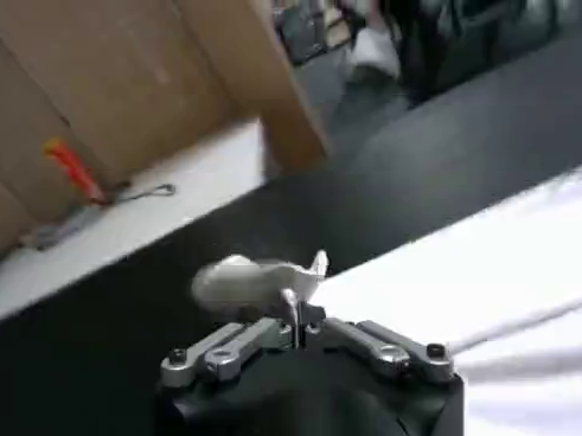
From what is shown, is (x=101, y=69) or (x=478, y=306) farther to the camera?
(x=101, y=69)

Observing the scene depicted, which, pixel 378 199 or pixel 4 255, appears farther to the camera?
pixel 4 255

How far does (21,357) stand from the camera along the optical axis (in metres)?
0.560

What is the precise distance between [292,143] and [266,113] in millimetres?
121

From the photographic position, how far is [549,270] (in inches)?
10.49

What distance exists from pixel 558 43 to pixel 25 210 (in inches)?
63.18

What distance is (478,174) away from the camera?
391 mm

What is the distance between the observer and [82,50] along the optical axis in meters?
1.188

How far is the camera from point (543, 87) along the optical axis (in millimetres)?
460

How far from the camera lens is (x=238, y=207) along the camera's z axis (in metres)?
0.609

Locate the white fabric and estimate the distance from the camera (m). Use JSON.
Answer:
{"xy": [517, 261], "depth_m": 0.285}

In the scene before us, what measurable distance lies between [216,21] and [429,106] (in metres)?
0.734

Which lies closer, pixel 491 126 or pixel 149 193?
pixel 491 126

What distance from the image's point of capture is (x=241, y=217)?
0.576 metres

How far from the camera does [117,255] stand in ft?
2.381

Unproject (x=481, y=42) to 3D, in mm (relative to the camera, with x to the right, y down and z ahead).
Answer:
(712, -658, 1479)

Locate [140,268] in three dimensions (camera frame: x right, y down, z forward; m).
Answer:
(-0.239, 0.080, 0.610)

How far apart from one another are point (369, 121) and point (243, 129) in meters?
2.341
